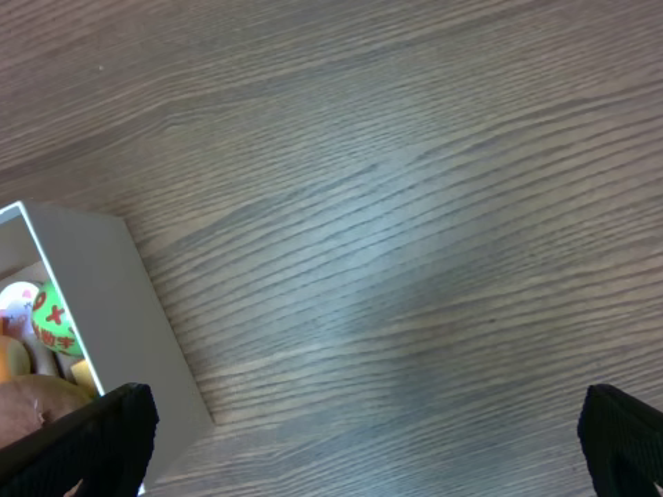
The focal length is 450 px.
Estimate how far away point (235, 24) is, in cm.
36.5
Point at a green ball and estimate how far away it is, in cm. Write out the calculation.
Pixel: (53, 329)
Edge pixels: (39, 292), (62, 353)
Apparent span = sqrt((62 - 39)**2 + (353 - 292)**2) = 65 px
True span ~ 4.4 cm
Depth = focal length * true span / apparent span = 450 * 4.4 / 65 = 30.5 cm
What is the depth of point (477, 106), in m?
0.35
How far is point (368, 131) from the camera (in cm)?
35.4
